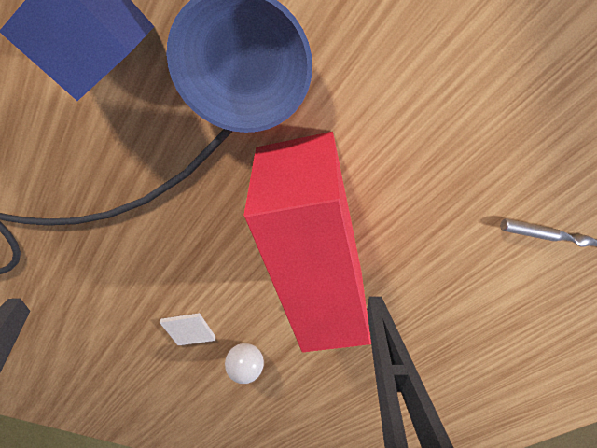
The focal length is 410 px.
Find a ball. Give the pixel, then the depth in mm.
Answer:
(243, 363), 441 mm

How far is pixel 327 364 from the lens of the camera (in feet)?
1.64

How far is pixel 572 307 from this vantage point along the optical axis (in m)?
0.42

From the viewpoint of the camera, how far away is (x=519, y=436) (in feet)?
2.06

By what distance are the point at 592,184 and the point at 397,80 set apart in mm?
183

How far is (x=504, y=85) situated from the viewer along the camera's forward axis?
0.885 ft

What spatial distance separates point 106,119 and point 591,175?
1.188 feet

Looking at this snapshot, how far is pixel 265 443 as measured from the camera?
2.175 feet

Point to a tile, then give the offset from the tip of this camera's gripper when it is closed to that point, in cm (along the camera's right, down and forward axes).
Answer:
[187,329], offset (-9.4, 9.3, 34.0)

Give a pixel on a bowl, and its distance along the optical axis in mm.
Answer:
(240, 62), 258 mm

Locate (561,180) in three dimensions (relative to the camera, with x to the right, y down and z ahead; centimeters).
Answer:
(20.3, -3.4, 31.9)

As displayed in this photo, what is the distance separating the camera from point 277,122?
265 mm

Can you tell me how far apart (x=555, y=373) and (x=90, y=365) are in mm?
574

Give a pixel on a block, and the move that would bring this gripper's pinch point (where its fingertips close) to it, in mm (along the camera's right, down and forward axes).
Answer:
(76,37), offset (-86, -116, 102)

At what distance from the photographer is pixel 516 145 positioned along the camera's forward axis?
0.30 meters

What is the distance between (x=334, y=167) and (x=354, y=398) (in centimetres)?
40.6

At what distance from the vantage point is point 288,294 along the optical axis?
290 millimetres

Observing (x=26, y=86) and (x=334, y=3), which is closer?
(x=334, y=3)

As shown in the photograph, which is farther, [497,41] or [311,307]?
[311,307]

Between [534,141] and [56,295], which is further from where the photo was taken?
[56,295]

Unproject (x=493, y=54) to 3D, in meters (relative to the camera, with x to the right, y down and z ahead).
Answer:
(0.122, -0.106, 0.257)
